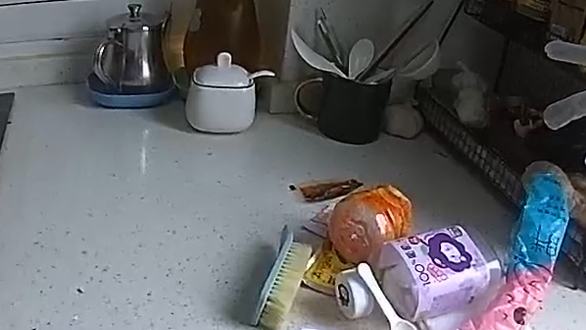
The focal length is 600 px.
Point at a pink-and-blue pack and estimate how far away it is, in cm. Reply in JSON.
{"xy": [523, 255], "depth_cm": 48.7}
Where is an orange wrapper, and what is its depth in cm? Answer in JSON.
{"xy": [371, 214], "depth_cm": 49.5}
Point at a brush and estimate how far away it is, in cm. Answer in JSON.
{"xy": [278, 278], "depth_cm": 45.5}
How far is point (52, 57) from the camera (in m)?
0.79
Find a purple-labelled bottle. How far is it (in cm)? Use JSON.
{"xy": [435, 268], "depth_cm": 45.5}
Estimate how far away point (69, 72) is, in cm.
80.7
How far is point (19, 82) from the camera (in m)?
0.79
